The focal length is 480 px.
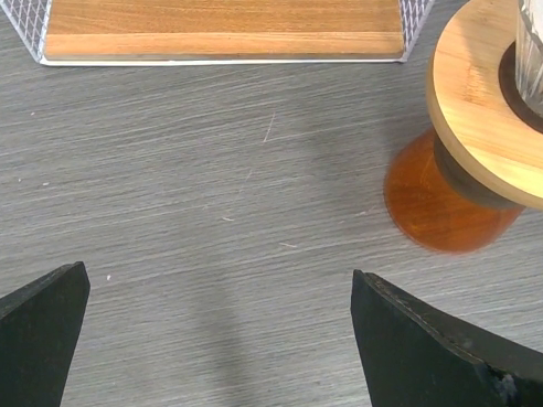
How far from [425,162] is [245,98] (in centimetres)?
15.3

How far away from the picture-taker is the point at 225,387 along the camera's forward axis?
31.2cm

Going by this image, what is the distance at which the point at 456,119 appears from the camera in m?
0.224

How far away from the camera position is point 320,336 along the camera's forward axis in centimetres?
32.7

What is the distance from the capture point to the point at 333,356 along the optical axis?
323 mm

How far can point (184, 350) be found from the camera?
0.319 m

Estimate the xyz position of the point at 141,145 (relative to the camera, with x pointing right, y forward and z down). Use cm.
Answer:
(-10.2, 36.8, -4.6)

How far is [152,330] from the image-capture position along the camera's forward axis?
0.322 m

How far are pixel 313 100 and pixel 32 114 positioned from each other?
0.227 metres

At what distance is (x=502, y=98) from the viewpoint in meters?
0.229

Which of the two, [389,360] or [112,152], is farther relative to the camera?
[112,152]

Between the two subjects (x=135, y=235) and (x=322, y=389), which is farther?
(x=135, y=235)

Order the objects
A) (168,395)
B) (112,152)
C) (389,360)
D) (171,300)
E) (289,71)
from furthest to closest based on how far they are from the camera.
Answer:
(289,71)
(112,152)
(171,300)
(168,395)
(389,360)

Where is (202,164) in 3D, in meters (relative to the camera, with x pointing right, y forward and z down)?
(-0.054, 0.365, -0.029)

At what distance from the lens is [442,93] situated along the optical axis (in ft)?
0.751

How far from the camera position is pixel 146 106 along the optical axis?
38.0 cm

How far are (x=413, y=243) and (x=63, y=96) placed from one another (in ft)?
0.974

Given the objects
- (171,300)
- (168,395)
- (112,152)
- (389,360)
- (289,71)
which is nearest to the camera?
(389,360)

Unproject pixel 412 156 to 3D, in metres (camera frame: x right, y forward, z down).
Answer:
(0.092, 0.330, -0.031)

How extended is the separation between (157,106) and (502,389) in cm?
34.9

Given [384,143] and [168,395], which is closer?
[168,395]

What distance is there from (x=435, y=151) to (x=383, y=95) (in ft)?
0.381

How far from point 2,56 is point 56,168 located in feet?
0.393
